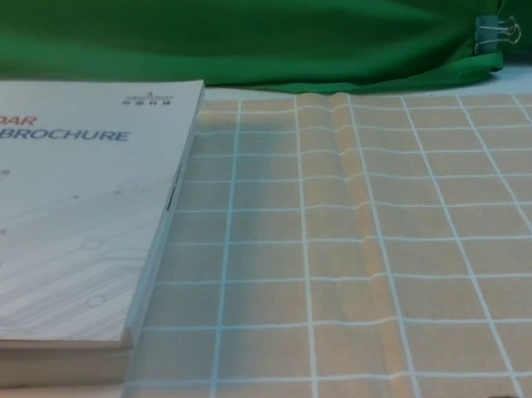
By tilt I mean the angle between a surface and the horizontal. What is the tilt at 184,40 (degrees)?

90

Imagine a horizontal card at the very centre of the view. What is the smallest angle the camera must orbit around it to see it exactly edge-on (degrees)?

31

